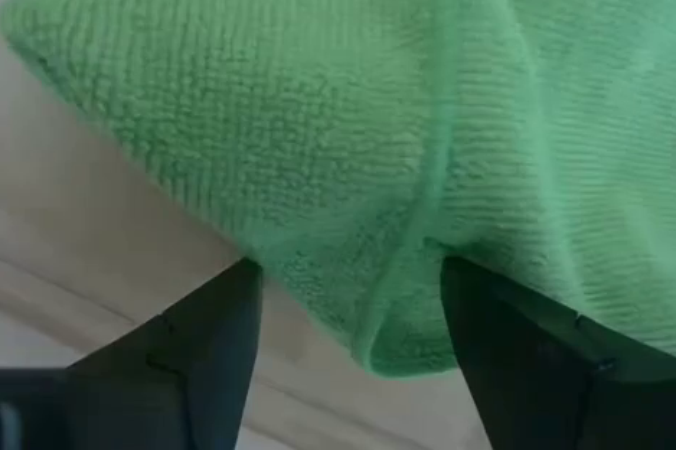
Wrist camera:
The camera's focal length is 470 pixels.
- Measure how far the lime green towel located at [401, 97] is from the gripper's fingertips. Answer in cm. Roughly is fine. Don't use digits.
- Four centimetres
